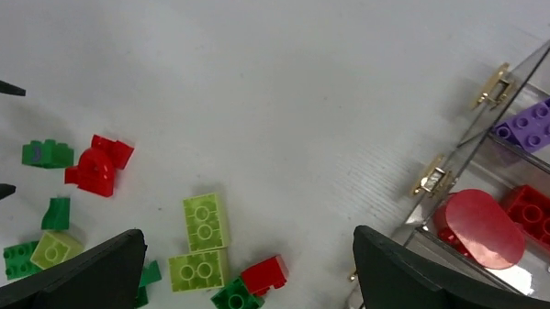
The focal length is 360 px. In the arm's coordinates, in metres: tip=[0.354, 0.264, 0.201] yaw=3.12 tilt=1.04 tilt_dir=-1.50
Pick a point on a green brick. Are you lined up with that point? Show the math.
Green brick: pixel (207, 223)
Spot straight below the gripper: (288, 241)
Error right in the picture ≈ -0.068 m
Error up in the picture ≈ 0.016 m
Picture right, in the arm's axes = (cos(yaw), sin(yaw)) = (cos(3.12), sin(3.12)) = (-1.000, 0.022)
Picture up, in the arm's axes = (-sin(yaw), cos(yaw)) = (-0.022, -1.000)
Move = error right × picture right + error up × picture up = -0.068 × (-1.000, 0.022) + 0.016 × (-0.022, -1.000) = (0.068, -0.017) m
Goal = tip + move = (0.354, 0.264) + (0.068, -0.017) = (0.422, 0.247) m
Length of the move = √(0.068² + (-0.017)²) = 0.070 m
Lined up (within 0.02 m)? 0.070 ≥ 0.02, so no
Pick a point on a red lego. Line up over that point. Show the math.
Red lego: pixel (265, 275)
Spot straight below the gripper: (288, 241)
Error right in the picture ≈ -0.015 m
Error up in the picture ≈ -0.027 m
Picture right, in the arm's axes = (cos(yaw), sin(yaw)) = (cos(3.12), sin(3.12)) = (-1.000, 0.022)
Picture up, in the arm's axes = (-sin(yaw), cos(yaw)) = (-0.022, -1.000)
Move = error right × picture right + error up × picture up = -0.015 × (-1.000, 0.022) + (-0.027) × (-0.022, -1.000) = (0.016, 0.027) m
Goal = tip + move = (0.354, 0.264) + (0.016, 0.027) = (0.370, 0.291) m
Length of the move = √(0.016² + 0.027²) = 0.031 m
Lined up before the move (within 0.02 m)? 0.031 ≥ 0.02, so no
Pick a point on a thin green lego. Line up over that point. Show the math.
Thin green lego: pixel (233, 301)
Spot straight below the gripper: (288, 241)
Error right in the picture ≈ -0.046 m
Error up in the picture ≈ -0.050 m
Picture right, in the arm's axes = (cos(yaw), sin(yaw)) = (cos(3.12), sin(3.12)) = (-1.000, 0.022)
Picture up, in the arm's axes = (-sin(yaw), cos(yaw)) = (-0.022, -1.000)
Move = error right × picture right + error up × picture up = -0.046 × (-1.000, 0.022) + (-0.050) × (-0.022, -1.000) = (0.047, 0.049) m
Goal = tip + move = (0.354, 0.264) + (0.047, 0.049) = (0.401, 0.313) m
Length of the move = √(0.047² + 0.049²) = 0.068 m
Lined up before the move (within 0.02 m)? 0.068 ≥ 0.02, so no
